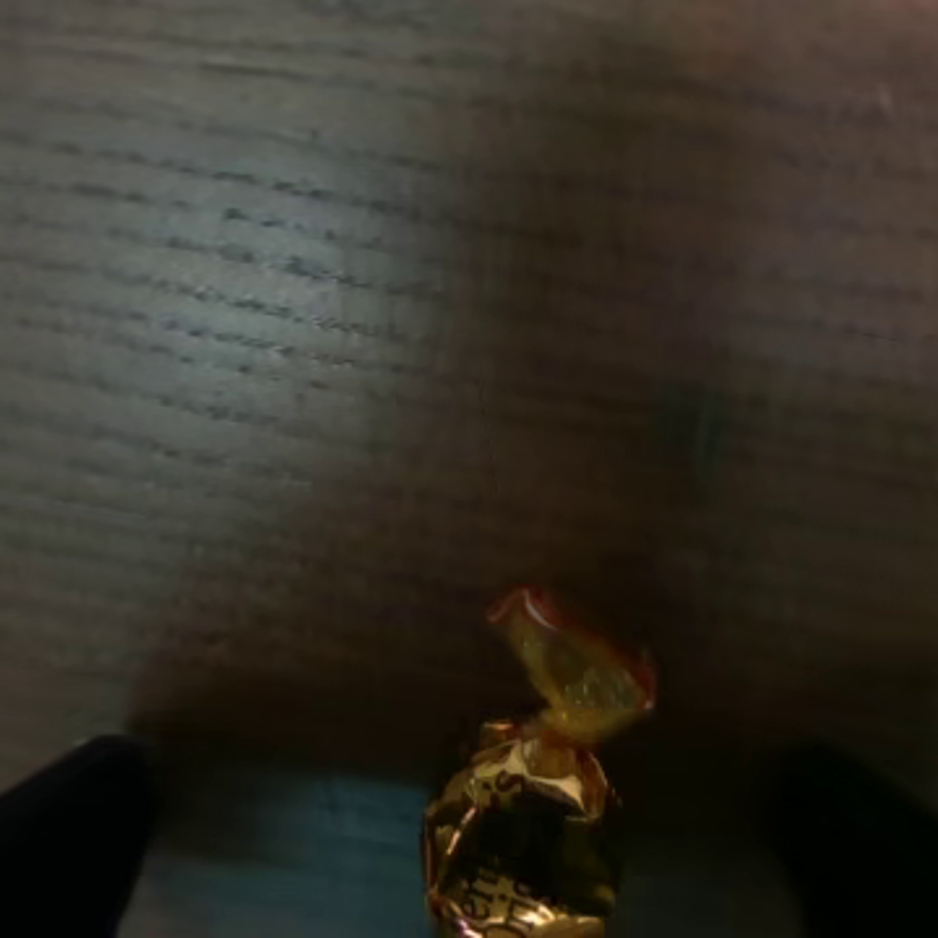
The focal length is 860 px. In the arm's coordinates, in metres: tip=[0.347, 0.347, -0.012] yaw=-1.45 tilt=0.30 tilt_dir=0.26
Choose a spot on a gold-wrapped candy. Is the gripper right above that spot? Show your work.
Gold-wrapped candy: at (519, 832)
Going straight down, the gripper lands at: (477, 739)
Error right in the picture ≈ 0.005 m
Error up in the picture ≈ -0.001 m
Picture right, in the arm's axes = (cos(yaw), sin(yaw)) = (cos(-1.45), sin(-1.45)) = (0.121, -0.993)
Picture up, in the arm's axes = (-sin(yaw), cos(yaw)) = (0.993, 0.121)
Move = error right × picture right + error up × picture up = 0.005 × (0.121, -0.993) + (-0.001) × (0.993, 0.121) = (0.000, -0.005) m
Goal = tip + move = (0.347, 0.347) + (0.000, -0.005) = (0.347, 0.342) m
Distance to move = √(0.000² + (-0.005)²) = 0.005 m
Lined up (within 0.02 m)? 0.005 < 0.02, so yes
